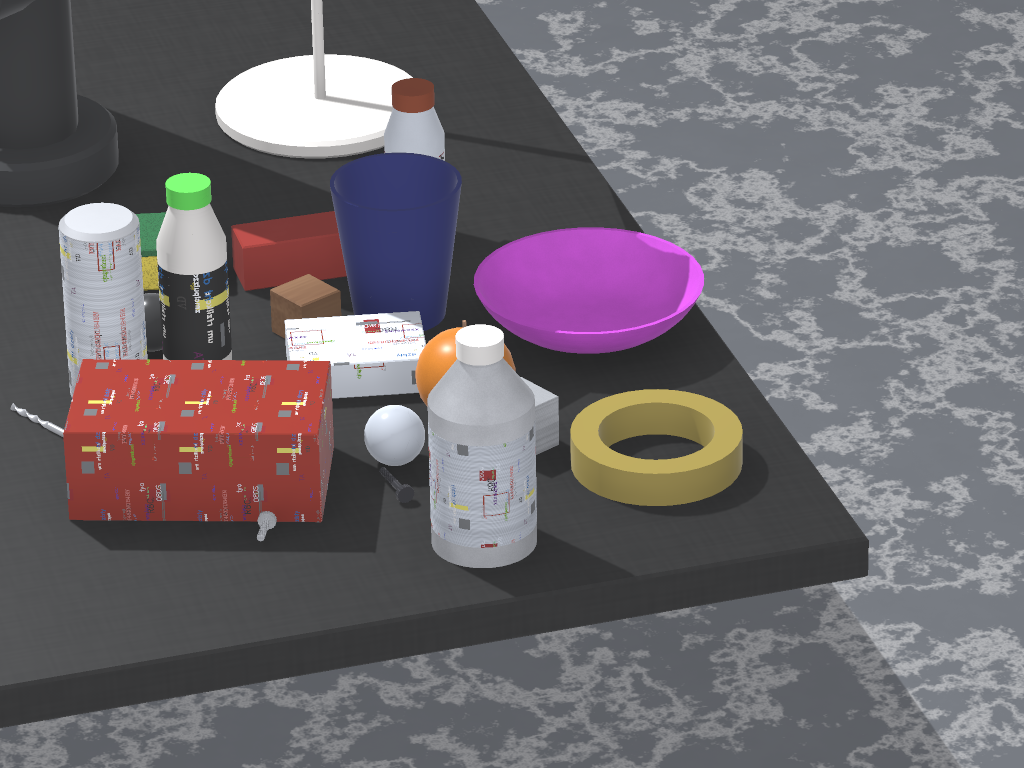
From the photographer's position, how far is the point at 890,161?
5071 millimetres

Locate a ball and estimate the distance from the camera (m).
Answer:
(394,435), 3.110 m

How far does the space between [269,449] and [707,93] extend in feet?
7.339

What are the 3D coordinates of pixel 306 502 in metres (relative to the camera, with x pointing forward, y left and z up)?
(3.065, 0.131, -0.076)

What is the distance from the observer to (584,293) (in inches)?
131.24

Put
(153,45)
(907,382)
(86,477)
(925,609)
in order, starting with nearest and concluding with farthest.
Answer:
1. (86,477)
2. (153,45)
3. (925,609)
4. (907,382)

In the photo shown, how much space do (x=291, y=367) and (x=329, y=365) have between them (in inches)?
0.98

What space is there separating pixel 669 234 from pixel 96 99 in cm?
138.5

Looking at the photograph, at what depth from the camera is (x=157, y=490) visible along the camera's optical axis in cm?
306.6

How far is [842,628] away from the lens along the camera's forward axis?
4.253 m

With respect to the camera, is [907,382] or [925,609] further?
[907,382]

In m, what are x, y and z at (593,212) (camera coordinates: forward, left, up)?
(3.452, -0.059, 0.124)

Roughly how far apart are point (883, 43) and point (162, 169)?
1.938 meters

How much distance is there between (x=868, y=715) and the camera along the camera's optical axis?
4.128m

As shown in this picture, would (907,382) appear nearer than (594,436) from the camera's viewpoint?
No

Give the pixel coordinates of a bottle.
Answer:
(193,274)

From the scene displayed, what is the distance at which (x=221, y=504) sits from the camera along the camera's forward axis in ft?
10.068

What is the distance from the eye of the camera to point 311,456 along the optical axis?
10.002ft

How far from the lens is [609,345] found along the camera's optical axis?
10.585 feet
